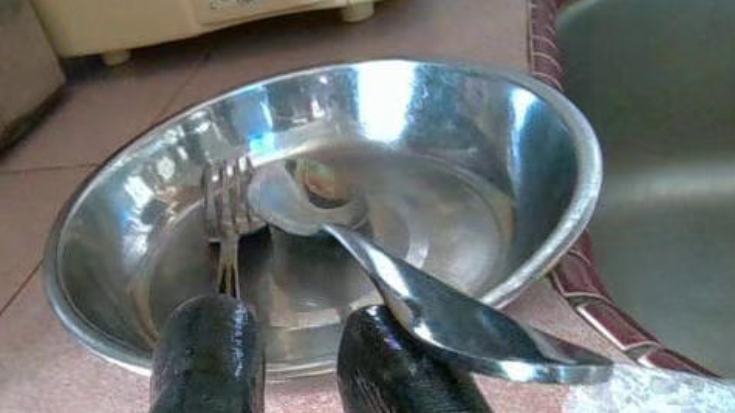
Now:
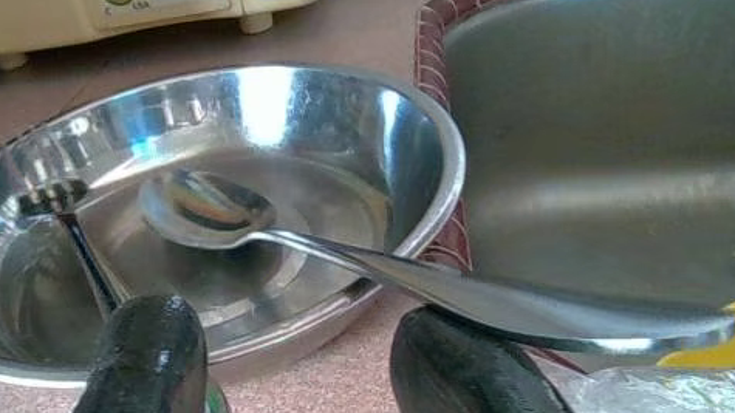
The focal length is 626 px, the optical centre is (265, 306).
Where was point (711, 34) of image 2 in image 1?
out of view
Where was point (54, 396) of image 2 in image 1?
hidden
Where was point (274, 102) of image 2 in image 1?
[393, 98]
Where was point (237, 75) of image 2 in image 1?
[354, 70]
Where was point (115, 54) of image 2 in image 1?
[216, 48]
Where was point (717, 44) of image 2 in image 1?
out of view
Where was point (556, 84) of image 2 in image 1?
[677, 63]
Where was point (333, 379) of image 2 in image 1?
hidden
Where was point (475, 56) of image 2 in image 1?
[589, 37]
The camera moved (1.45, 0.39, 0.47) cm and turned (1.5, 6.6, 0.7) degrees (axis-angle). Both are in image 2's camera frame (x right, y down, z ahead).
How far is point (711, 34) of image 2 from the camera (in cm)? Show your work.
In image 1: out of view, so can't triangulate
Depth by eye: about 34.7 cm
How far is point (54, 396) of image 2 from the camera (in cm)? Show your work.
In image 1: hidden, so can't triangulate
Depth by eye: about 17.0 cm
